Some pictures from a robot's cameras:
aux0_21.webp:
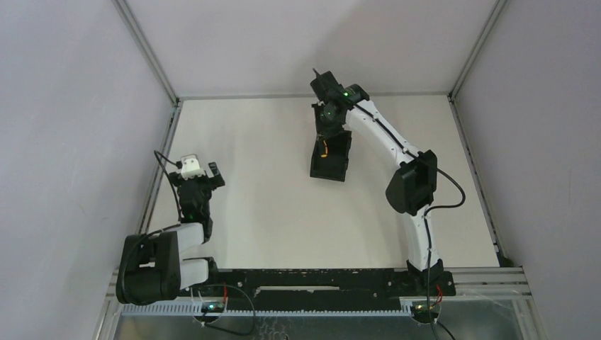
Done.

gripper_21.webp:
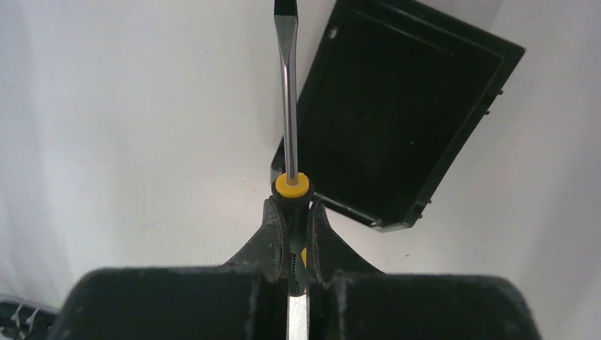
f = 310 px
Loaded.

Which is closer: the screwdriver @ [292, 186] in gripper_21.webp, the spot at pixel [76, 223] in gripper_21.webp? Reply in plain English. The screwdriver @ [292, 186] in gripper_21.webp is nearer the lens.
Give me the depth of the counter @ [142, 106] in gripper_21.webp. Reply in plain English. Estimated at 0.321 meters.
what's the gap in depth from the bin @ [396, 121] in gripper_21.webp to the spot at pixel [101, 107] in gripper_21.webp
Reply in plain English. Close to 0.046 meters.
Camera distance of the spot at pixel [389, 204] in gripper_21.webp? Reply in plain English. I'd estimate 0.281 meters.
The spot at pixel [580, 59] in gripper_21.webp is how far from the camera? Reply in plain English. About 0.255 meters.
